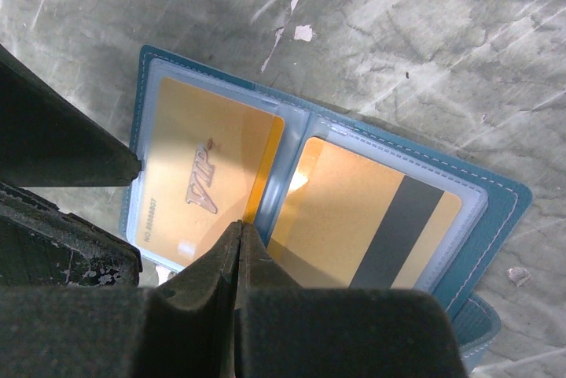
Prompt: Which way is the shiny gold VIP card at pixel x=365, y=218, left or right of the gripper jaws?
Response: right

